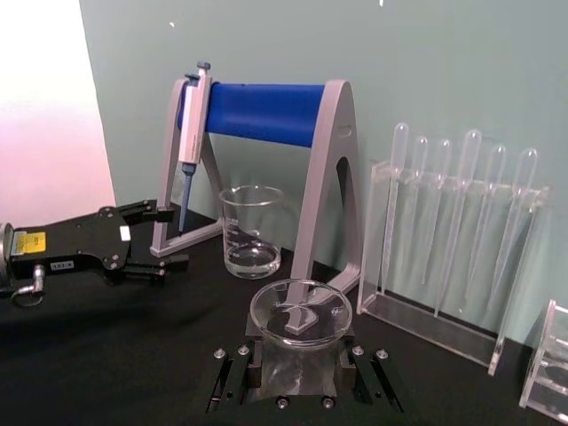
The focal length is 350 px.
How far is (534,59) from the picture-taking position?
1.026 feet

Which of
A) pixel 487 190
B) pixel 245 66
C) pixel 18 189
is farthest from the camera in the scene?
pixel 18 189

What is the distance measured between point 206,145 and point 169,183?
0.086 meters

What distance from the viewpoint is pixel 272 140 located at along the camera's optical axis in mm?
413

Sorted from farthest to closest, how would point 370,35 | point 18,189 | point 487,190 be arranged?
point 18,189 > point 370,35 > point 487,190

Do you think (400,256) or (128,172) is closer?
(400,256)

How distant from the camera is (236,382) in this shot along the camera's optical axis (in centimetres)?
12.2

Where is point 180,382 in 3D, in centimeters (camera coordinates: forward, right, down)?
(33.1, -9.6, 16.2)

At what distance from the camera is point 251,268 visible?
1.646 ft

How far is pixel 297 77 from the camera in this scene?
19.41 inches

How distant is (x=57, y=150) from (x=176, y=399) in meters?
0.846

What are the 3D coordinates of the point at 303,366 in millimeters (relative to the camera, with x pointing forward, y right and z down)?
(139, 9, 61)

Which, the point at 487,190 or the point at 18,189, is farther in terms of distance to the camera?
the point at 18,189

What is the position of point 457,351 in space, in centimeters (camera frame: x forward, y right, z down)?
(36.9, 18.7, 14.7)

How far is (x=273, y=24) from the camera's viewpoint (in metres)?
0.495

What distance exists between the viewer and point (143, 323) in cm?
41.2

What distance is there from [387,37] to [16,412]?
52.0cm

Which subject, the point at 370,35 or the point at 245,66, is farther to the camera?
the point at 245,66

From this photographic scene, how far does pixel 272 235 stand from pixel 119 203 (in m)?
0.726

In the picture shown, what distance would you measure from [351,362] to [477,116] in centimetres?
32.0

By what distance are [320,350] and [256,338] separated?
2.7 cm

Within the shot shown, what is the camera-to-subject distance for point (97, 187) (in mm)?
1010

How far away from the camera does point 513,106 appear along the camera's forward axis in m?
0.333
